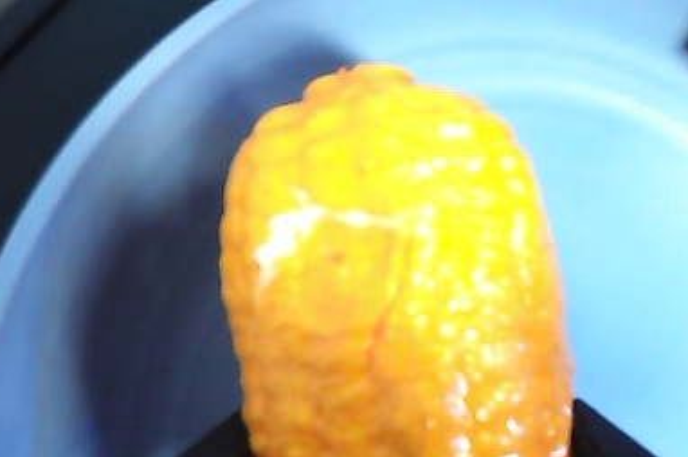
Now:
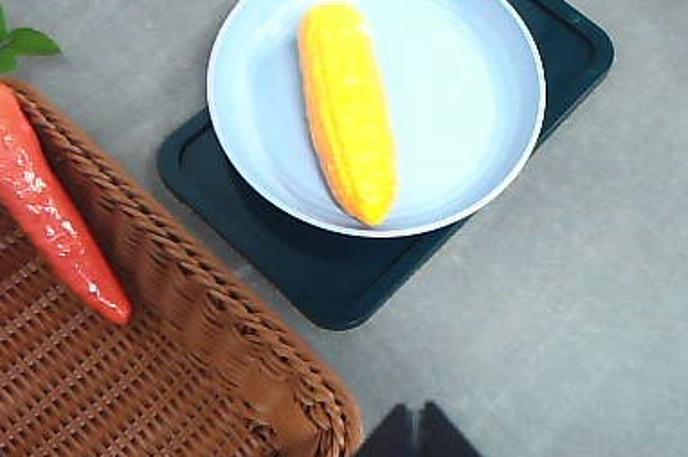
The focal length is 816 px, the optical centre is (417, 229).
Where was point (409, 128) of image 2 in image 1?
hidden
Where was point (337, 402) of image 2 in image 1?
out of view
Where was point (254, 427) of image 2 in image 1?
out of view
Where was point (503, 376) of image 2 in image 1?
out of view
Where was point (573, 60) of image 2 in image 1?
out of view
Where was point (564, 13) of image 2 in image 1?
out of view
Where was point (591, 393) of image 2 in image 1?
out of view
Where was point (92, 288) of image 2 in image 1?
out of view
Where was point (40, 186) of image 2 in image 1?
out of view
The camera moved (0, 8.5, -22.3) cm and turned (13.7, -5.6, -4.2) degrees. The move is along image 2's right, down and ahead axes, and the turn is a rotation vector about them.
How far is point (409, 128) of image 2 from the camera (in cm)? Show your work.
Same point in image 1: hidden, so can't triangulate
Depth ~ 51.0 cm
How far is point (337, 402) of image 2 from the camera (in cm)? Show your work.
Same point in image 1: out of view, so can't triangulate
Depth ~ 37.9 cm
